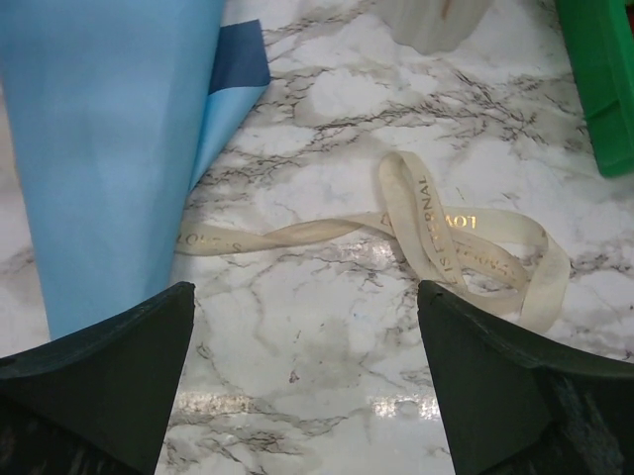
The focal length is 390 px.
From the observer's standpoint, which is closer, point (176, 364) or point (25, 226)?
point (176, 364)

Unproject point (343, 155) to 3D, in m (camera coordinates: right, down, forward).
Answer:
(0.019, -0.067, 0.310)

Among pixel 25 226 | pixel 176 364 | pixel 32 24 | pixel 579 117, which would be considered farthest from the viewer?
pixel 579 117

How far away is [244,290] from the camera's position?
293mm

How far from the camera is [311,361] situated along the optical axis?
0.943ft

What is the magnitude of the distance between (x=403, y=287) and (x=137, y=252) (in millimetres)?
190

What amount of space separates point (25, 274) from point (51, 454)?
10.95 inches

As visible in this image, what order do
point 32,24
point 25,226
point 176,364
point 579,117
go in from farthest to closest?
point 579,117
point 25,226
point 32,24
point 176,364

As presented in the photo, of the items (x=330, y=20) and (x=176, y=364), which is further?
(x=330, y=20)

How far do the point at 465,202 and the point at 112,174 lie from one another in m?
0.256

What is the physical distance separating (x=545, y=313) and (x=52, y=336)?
1.169 ft

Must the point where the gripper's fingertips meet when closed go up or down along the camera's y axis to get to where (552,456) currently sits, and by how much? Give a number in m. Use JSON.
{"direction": "down", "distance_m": 0.018}

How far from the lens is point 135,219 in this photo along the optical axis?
25.0cm

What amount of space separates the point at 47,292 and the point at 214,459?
163mm

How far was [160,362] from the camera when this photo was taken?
0.117m

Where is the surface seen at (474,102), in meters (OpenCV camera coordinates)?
(0.128, -0.114, 0.320)

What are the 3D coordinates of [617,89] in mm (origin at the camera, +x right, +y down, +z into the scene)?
(208, -105, 268)

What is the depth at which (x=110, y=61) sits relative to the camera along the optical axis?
0.249 metres

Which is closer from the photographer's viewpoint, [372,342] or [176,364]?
[176,364]

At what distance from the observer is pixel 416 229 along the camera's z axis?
30.2 centimetres

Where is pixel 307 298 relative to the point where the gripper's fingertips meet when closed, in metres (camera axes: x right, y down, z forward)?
(-0.003, 0.025, 0.145)

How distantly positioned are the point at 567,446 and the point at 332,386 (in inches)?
9.34

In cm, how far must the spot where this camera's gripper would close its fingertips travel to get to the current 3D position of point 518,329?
7.7

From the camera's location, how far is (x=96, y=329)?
97mm

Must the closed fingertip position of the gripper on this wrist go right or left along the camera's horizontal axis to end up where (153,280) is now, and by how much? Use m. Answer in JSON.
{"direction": "left", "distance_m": 0.105}

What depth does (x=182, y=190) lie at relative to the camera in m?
0.276

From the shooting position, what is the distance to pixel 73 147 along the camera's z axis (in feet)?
0.805
